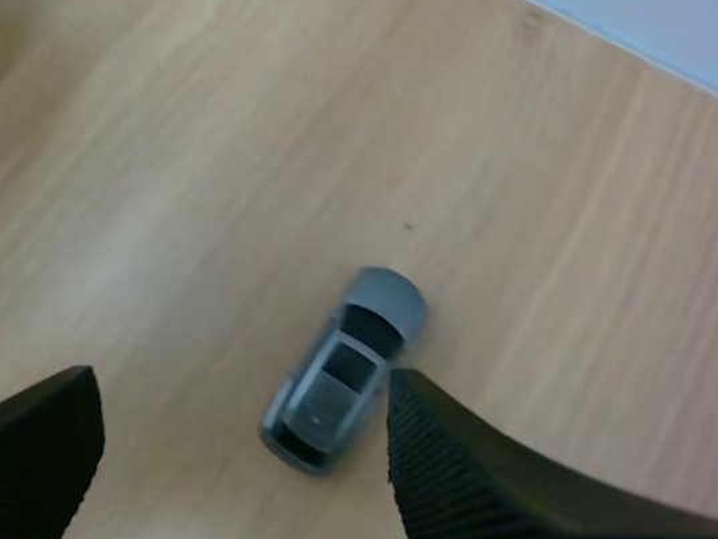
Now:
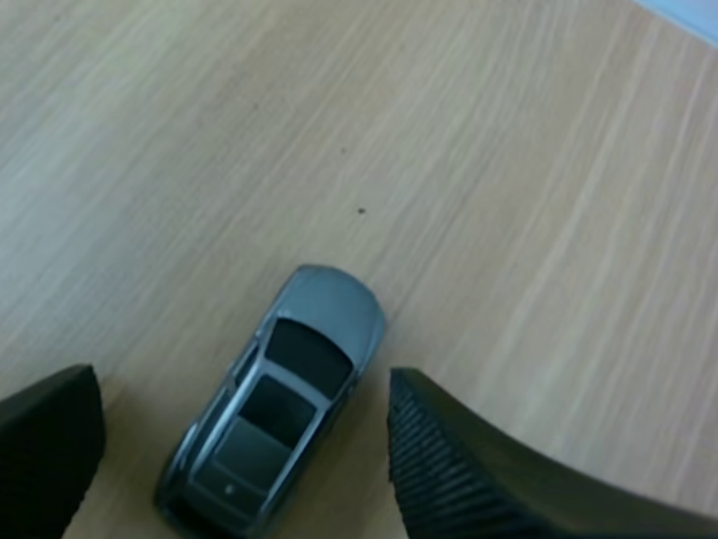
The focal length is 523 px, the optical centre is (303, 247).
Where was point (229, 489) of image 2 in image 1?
[316, 421]
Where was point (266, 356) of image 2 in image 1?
[342, 330]
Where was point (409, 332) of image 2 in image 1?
[445, 319]
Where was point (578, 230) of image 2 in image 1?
[582, 241]
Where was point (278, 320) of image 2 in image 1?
[349, 306]
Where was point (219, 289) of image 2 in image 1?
[301, 285]
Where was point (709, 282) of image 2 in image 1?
[691, 283]
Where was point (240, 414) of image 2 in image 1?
[323, 369]
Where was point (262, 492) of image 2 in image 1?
[339, 423]
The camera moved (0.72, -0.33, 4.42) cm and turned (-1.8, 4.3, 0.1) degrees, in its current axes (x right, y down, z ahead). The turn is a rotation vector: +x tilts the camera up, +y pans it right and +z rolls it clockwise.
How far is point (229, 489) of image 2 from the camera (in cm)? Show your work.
Match in image 1: (316, 421)
Lens distortion: small
Corrected for the turn = (316, 421) rotated by (1.8, -4.3, -0.1) degrees = (277, 403)
Parallax in y = 403 - 489 = -86 px
Pixels from centre = 403 - 247 = 156 px
Depth = (focal length × move down - pixels from centre × move ahead) / parallax = (523 × (-0.33) - 156 × 4.42) / (-86) = (-172.59 - 689.52) / (-86) = -862.11 / (-86) = 10.0 cm
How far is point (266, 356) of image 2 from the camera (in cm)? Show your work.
Match in image 1: (342, 330)
Lens distortion: small
Corrected for the turn = (342, 330) rotated by (1.8, -4.3, -0.1) degrees = (303, 313)
Parallax in y = 313 - 356 = -43 px
Pixels from centre = 313 - 247 = 66 px
Depth = (focal length × move down - pixels from centre × move ahead) / parallax = (523 × (-0.33) - 66 × 4.42) / (-43) = (-172.59 - 291.72) / (-43) = -464.31 / (-43) = 10.8 cm
